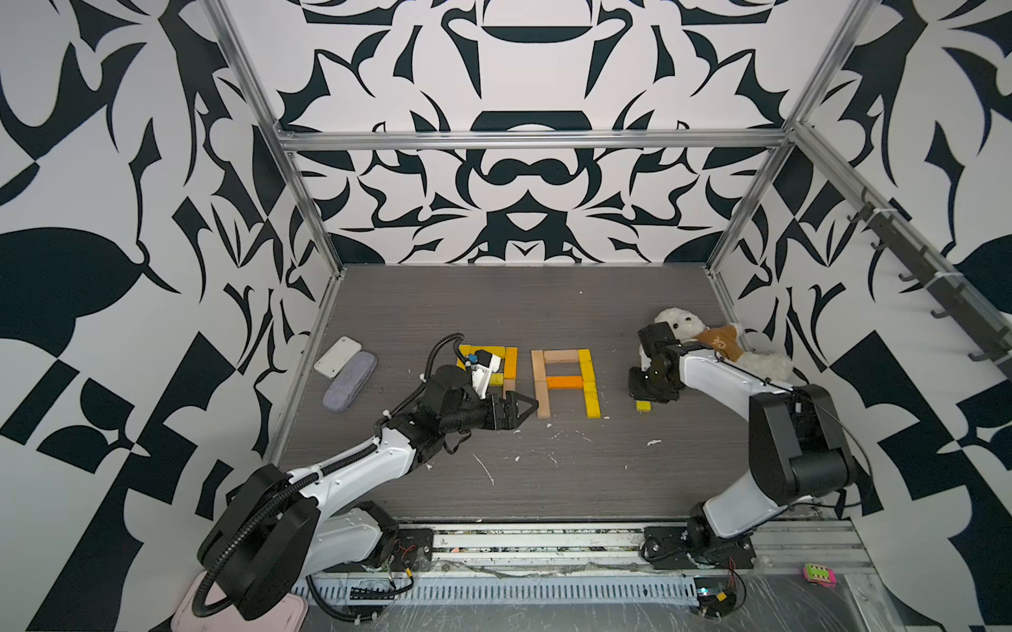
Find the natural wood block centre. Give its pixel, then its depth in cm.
(538, 355), 101.6 cm
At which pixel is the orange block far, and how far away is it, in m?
(575, 382), 0.971 m
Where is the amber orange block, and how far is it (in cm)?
(511, 355), 102.4 cm
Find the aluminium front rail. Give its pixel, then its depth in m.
(842, 544), 0.781 m
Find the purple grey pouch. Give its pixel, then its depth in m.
(352, 381), 0.946 m
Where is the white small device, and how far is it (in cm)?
(340, 354), 100.2 cm
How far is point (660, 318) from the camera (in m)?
1.036
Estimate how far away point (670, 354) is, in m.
0.699
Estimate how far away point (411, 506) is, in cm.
81.3
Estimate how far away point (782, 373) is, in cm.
93.2
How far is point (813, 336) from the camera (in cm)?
88.2
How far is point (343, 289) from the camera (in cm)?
120.6
